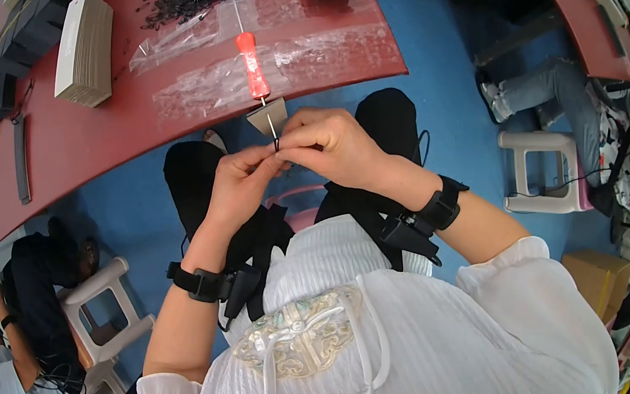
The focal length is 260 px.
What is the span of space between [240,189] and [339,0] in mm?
218

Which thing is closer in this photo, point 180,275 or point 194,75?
point 194,75

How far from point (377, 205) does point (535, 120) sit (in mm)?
1244

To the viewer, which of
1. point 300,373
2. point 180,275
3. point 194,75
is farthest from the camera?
point 180,275

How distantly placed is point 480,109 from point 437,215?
1.005 metres

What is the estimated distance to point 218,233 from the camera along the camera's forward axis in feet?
0.843

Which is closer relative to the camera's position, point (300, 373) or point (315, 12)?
point (300, 373)

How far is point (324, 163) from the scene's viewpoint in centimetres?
24.4

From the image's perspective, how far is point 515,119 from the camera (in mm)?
947

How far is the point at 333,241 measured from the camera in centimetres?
35.5

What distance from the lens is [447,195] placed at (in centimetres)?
24.0

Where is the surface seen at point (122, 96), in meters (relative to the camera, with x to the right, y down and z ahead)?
(-0.190, -0.102, 0.193)

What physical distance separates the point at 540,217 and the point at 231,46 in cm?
121.4

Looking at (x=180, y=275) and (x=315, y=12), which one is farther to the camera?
(x=180, y=275)

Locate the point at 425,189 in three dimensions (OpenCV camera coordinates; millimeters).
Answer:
(110, -8, 242)

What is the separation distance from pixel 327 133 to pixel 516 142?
44.45 inches

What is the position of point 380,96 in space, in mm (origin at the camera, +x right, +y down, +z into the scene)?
(142, -215, 518)

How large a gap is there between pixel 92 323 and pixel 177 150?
117.4 cm

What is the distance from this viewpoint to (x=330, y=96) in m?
0.893

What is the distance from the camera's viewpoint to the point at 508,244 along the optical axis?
0.742ft

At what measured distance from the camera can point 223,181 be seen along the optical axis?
10.41 inches

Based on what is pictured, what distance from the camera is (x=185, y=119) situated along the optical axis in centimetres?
19.9

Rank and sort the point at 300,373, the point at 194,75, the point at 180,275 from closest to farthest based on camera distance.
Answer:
the point at 300,373 → the point at 194,75 → the point at 180,275
